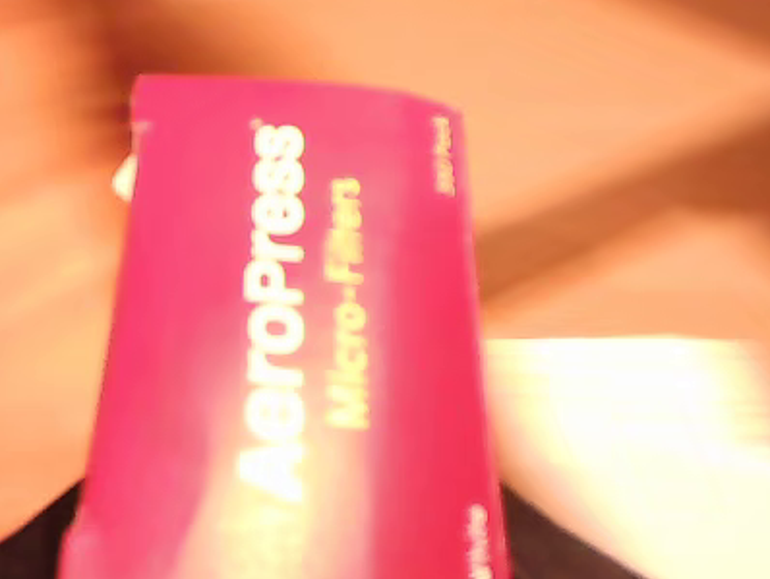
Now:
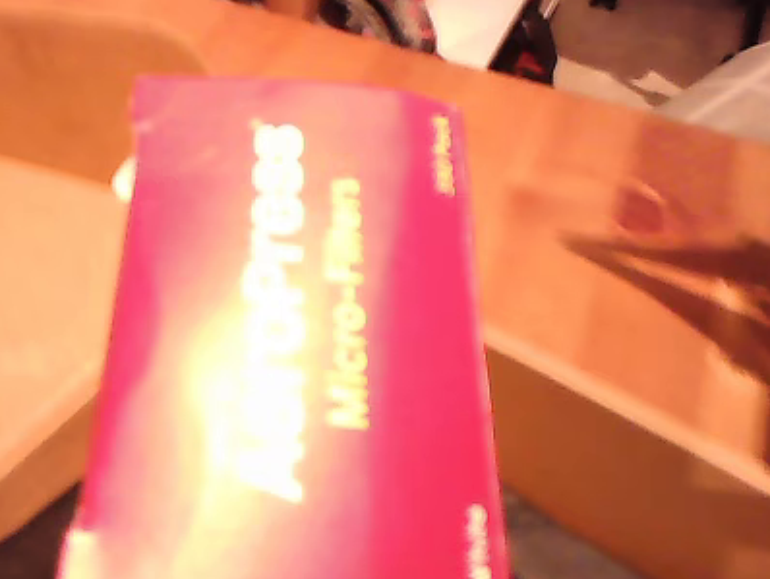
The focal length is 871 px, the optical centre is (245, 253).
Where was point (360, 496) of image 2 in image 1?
moved
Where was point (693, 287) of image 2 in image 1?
out of view
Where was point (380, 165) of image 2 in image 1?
moved
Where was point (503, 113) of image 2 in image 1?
out of view
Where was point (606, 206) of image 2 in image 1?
out of view
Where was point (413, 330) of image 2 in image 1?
moved
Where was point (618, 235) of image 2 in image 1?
out of view
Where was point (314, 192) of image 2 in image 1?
moved
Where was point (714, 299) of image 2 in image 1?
out of view
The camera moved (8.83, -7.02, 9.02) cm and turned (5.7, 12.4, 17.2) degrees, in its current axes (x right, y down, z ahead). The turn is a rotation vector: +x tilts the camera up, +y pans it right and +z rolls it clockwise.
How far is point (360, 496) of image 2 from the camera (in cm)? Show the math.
Same point in image 1: it moved, so can't triangulate
Estimated depth ≈ 7.1 cm
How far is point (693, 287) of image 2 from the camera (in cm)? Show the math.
Same point in image 1: out of view, so can't triangulate
Estimated depth ≈ 39.5 cm
